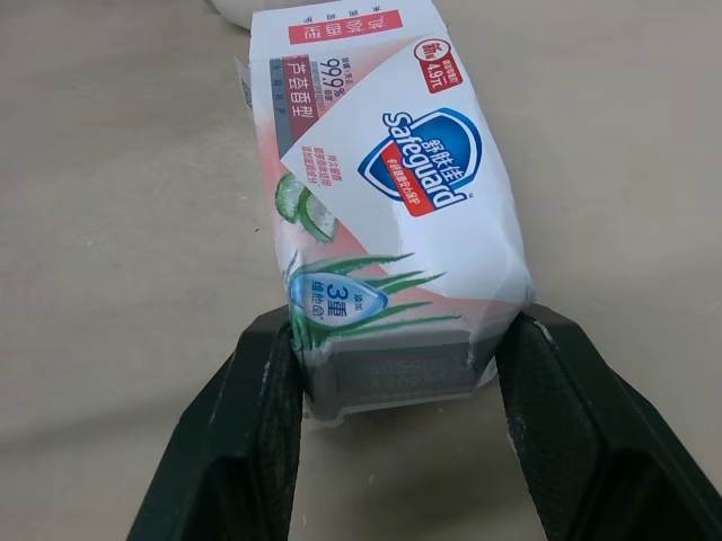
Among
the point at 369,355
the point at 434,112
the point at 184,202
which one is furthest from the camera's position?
the point at 184,202

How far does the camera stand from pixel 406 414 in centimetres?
10.1

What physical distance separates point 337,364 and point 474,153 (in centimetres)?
5.6

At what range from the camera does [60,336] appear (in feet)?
0.383

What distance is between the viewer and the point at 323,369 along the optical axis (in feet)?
0.275

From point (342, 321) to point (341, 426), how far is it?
32mm

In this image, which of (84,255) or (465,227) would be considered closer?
(465,227)

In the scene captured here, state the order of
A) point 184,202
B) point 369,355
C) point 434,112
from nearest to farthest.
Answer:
point 369,355, point 434,112, point 184,202

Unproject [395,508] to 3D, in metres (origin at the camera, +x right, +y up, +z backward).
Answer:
(0.007, -0.050, -0.092)

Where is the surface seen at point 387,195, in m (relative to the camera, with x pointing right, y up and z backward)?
(0.005, 0.016, -0.094)

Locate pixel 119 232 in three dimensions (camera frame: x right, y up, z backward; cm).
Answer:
(-7.4, 1.2, -13.3)

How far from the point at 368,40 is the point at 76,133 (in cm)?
11.2

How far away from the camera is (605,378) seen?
0.219 feet

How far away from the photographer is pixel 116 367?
0.113 m

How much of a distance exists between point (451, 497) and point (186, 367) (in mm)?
71

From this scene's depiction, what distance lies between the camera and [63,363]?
0.113 m

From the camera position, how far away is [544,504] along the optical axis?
74 millimetres

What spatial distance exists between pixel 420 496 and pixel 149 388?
7.0 cm

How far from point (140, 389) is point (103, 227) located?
5.5cm

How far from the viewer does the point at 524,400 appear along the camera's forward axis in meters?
0.083

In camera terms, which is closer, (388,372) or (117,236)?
(388,372)

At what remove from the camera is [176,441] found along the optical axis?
0.063 meters

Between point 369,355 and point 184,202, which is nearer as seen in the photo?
point 369,355
